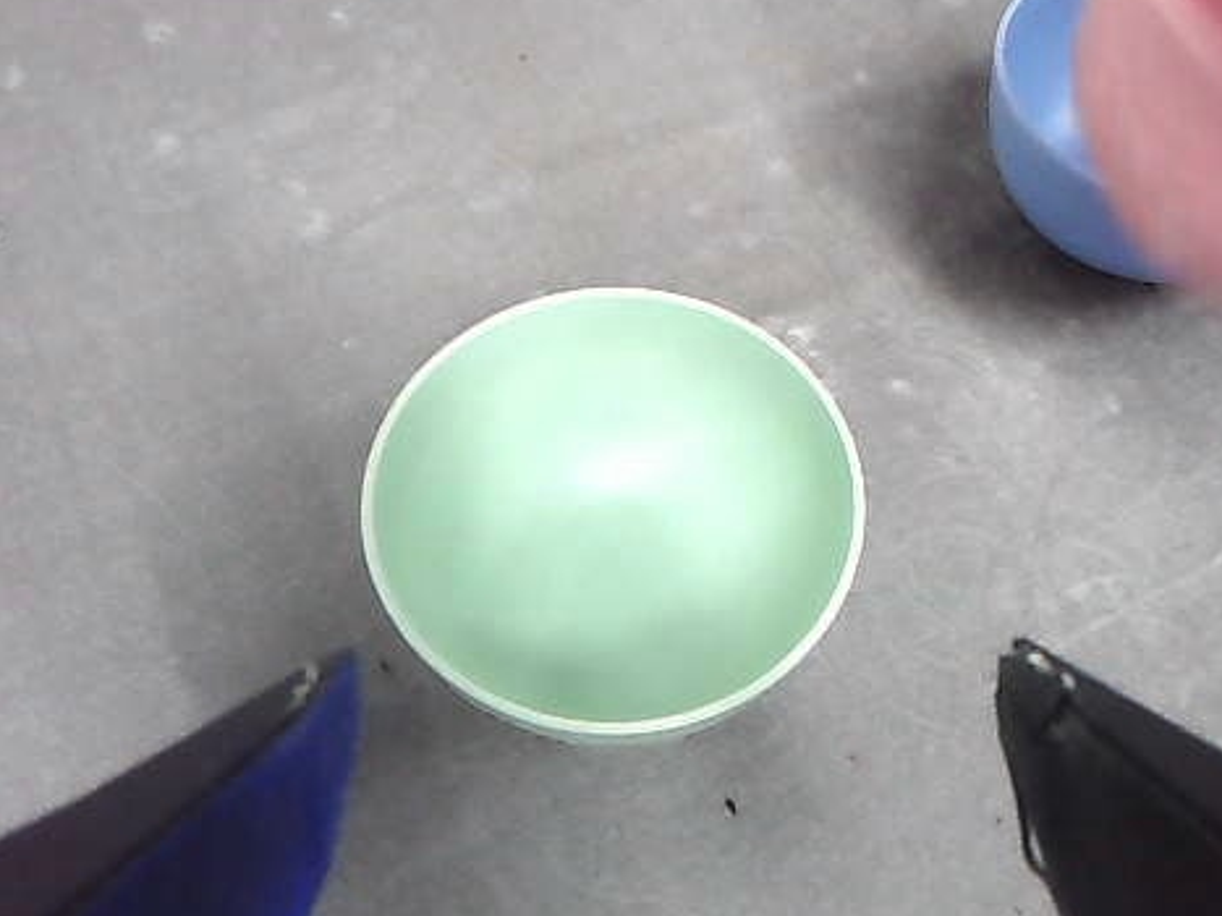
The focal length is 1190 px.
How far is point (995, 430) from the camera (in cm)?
46.2
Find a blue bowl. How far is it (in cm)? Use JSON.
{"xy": [1042, 155], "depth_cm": 44.5}
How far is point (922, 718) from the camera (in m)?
0.402
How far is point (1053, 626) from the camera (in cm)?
42.0
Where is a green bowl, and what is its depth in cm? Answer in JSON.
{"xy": [613, 501], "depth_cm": 43.1}
